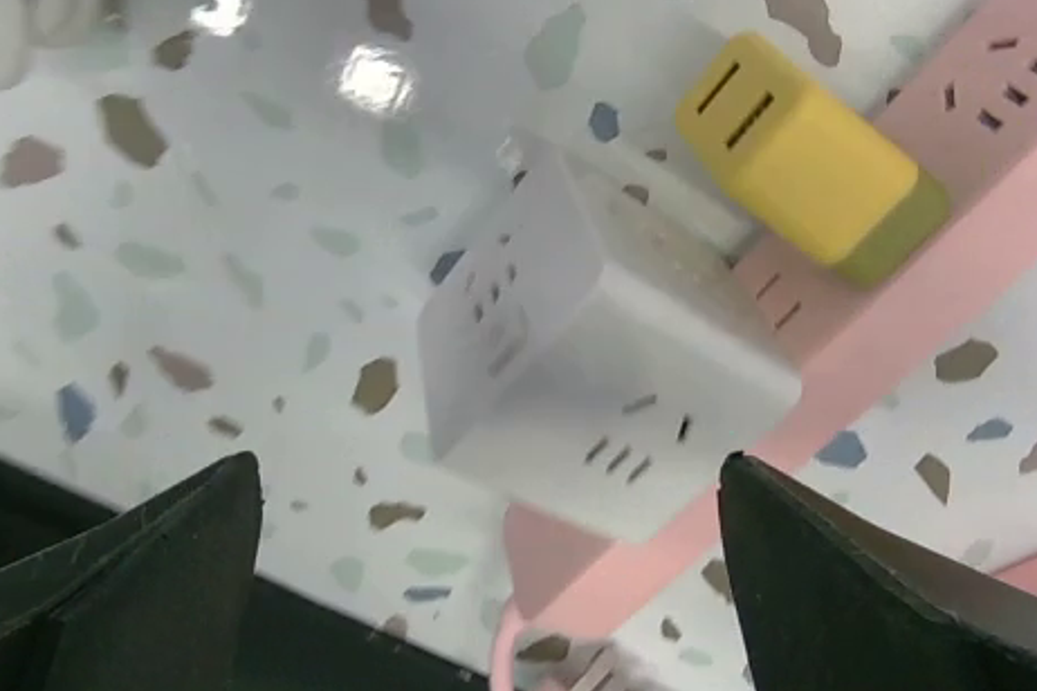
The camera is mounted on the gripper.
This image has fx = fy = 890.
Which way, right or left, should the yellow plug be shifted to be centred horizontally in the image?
left
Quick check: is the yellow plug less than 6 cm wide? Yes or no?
yes
